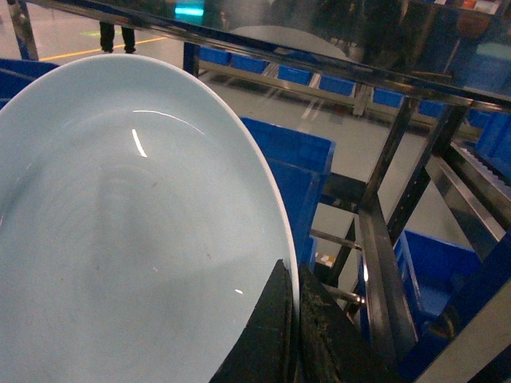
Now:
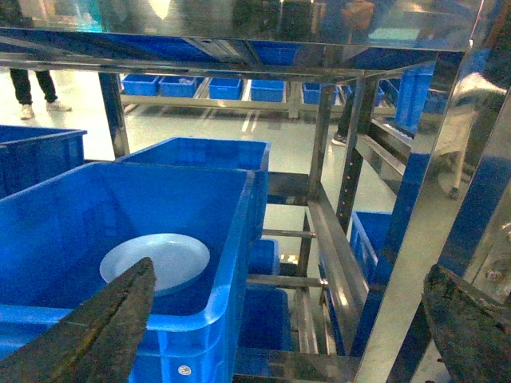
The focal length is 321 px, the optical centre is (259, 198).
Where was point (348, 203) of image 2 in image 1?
[401, 221]
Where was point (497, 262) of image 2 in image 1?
out of view
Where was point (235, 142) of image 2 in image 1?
[298, 133]
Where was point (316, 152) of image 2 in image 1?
[380, 160]
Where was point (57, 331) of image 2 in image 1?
on the gripper
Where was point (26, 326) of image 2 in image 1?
hidden
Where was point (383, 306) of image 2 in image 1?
[436, 358]
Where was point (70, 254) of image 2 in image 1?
hidden
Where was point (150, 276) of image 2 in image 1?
on the gripper
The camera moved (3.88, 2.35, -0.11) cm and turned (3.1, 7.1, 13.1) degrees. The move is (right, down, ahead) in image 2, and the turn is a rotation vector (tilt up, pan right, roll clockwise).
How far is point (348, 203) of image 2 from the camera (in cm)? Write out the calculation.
Same point in image 1: (401, 221)
Lens distortion: small
Corrected for the turn = (401, 221) rotated by (-3.1, -7.1, -13.1) degrees = (360, 210)
Disparity in x = 360 - 348 = 12 px
Pixels from centre = 360 - 259 = 101 px
Depth = (focal length · move right - pixels from centre · move ahead) / disparity = (321 · 3.88 - 101 · (-0.11)) / 12 = (1245.48 - (-11.11)) / 12 = 1256.59 / 12 = 104.7 cm
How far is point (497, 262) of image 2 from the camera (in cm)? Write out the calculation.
Same point in image 1: out of view, so can't triangulate
Depth ≈ 31.2 cm
